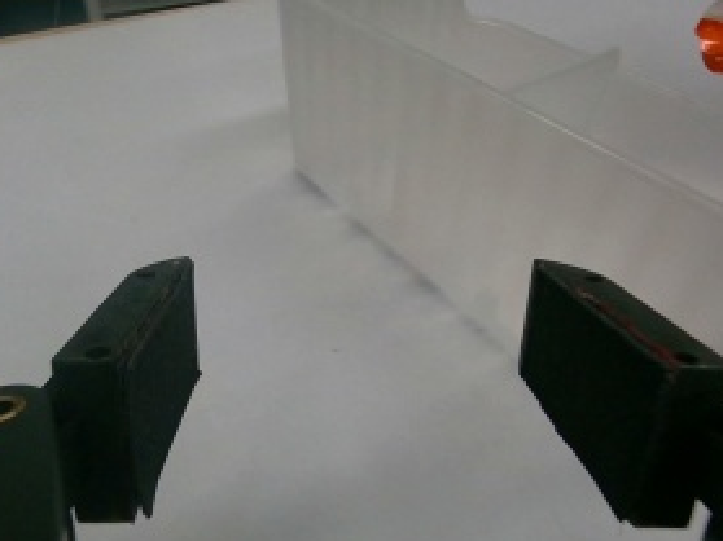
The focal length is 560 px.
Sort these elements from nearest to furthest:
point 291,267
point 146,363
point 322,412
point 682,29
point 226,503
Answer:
1. point 146,363
2. point 226,503
3. point 322,412
4. point 291,267
5. point 682,29

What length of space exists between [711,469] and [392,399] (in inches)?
5.10

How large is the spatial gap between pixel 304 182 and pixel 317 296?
0.252 feet

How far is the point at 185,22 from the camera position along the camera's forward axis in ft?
1.375

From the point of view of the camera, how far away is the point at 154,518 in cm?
15.8

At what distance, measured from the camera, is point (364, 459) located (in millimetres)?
179

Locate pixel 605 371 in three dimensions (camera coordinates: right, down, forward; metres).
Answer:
(0.034, 0.014, 0.082)

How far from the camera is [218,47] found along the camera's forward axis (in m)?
0.387

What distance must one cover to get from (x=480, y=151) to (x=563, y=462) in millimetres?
102

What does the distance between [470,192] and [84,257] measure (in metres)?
0.160

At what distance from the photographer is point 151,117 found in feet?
1.031

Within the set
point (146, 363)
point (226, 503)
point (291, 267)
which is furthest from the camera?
point (291, 267)

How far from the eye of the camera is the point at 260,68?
0.369 meters

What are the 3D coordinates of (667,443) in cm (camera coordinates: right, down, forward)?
(3.7, 2.1, 7.2)

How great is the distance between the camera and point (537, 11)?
0.478 metres

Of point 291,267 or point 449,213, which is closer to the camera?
point 449,213

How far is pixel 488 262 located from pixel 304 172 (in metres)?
0.113

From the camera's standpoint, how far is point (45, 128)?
0.973 ft

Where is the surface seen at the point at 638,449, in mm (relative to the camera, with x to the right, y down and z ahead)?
(35, 23, 75)

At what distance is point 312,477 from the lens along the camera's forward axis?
0.172 meters

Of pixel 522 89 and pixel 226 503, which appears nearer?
pixel 226 503

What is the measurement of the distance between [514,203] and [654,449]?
11.2 centimetres

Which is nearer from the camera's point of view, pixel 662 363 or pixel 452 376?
pixel 662 363
